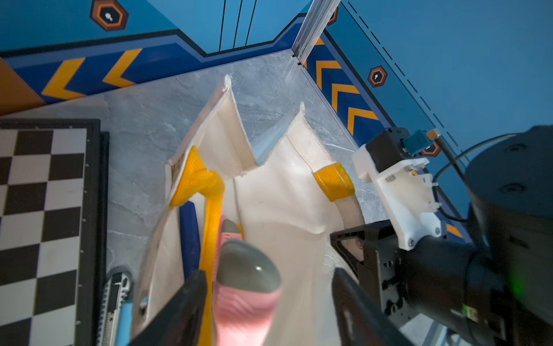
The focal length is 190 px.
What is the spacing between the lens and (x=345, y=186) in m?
0.212

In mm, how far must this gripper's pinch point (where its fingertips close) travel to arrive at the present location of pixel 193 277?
37

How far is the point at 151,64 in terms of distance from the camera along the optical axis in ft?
1.225

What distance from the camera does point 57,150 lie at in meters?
0.260

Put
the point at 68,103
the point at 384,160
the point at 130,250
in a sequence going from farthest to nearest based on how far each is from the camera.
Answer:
the point at 68,103 > the point at 130,250 > the point at 384,160

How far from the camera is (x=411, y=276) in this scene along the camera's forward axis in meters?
0.148

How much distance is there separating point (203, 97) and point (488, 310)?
454 millimetres

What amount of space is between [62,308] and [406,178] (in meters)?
0.379

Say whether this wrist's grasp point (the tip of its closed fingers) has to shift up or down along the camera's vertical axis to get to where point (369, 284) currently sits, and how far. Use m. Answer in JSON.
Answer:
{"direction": "down", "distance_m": 0.034}

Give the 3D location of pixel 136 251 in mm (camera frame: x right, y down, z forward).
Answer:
(-198, 113, 284)

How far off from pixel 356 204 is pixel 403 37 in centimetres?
39.7

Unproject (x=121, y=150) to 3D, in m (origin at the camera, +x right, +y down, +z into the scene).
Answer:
(-0.248, -0.030, 0.321)

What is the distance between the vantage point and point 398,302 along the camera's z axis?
0.153 m

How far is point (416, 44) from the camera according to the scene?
39.3 centimetres

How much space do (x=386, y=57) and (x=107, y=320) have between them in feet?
2.168

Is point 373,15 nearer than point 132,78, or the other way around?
point 132,78

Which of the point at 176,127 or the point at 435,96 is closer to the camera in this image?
the point at 176,127

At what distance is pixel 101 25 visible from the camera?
281 mm

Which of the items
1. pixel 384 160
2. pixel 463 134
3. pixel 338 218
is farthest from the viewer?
pixel 463 134

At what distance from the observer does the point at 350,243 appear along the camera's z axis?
22.0cm

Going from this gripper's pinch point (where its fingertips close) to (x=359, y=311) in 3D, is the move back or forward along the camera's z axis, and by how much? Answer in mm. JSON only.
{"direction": "back", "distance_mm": 29}

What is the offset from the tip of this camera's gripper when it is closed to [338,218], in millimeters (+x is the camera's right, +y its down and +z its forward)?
(84, 6, 147)

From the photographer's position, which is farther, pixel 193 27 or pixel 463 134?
pixel 463 134

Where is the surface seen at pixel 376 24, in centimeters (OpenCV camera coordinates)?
(23.5, -30.5, 43.2)

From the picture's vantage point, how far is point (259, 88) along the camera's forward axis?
469 millimetres

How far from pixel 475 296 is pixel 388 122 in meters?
0.464

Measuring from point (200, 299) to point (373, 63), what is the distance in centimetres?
56.1
